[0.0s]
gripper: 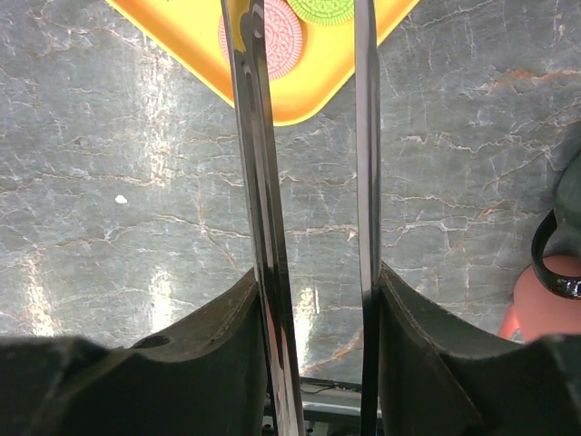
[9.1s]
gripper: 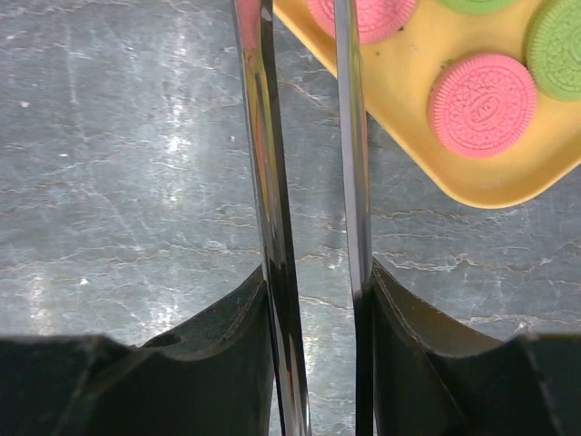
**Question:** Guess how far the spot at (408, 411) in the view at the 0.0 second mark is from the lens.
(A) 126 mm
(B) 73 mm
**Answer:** (B) 73 mm

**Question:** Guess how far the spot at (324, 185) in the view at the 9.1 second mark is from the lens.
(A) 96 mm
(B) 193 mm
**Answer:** (B) 193 mm

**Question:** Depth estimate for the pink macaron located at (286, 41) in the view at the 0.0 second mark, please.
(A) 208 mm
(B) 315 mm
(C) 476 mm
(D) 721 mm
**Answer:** (A) 208 mm

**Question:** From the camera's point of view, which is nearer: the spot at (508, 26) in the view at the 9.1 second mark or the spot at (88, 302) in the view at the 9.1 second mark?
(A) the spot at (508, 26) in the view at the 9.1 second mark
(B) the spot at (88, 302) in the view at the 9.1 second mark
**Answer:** (A) the spot at (508, 26) in the view at the 9.1 second mark

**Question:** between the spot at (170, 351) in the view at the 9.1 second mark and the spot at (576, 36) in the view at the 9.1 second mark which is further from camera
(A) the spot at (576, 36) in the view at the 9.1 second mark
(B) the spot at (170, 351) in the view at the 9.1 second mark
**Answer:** (A) the spot at (576, 36) in the view at the 9.1 second mark

